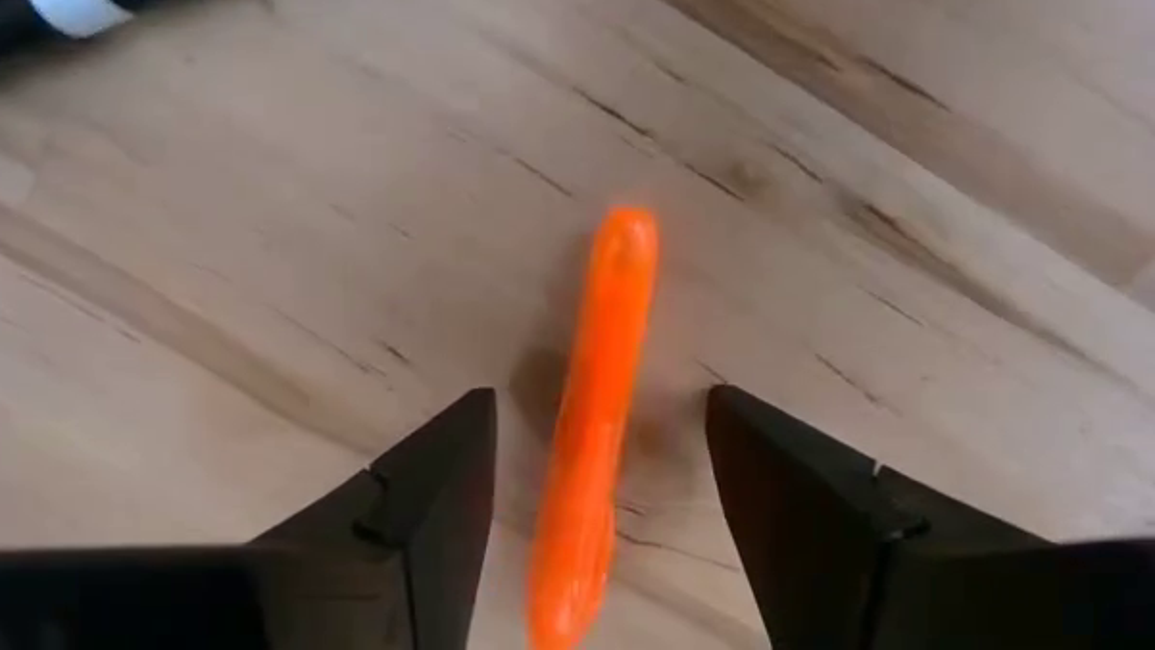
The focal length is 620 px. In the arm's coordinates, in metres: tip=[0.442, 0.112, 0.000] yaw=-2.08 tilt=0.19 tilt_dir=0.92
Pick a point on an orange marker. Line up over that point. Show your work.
Orange marker: pixel (594, 420)
Where the gripper would land: (609, 409)
Gap right in the image ≈ -0.002 m
Gap up in the image ≈ 0.001 m
Image right, in the arm's axes = (cos(yaw), sin(yaw)) = (cos(-2.08), sin(-2.08)) = (-0.487, -0.873)
Image up, in the arm's axes = (-sin(yaw), cos(yaw)) = (0.873, -0.487)
Move = gap right × image right + gap up × image up = -0.002 × (-0.487, -0.873) + 0.001 × (0.873, -0.487) = (0.002, 0.001) m
New position = tip + move = (0.442, 0.112) + (0.002, 0.001) = (0.444, 0.113) m
Distance to move = √(0.002² + 0.001²) = 0.002 m
Already lined up (within 0.02 m)? 0.002 < 0.02, so yes
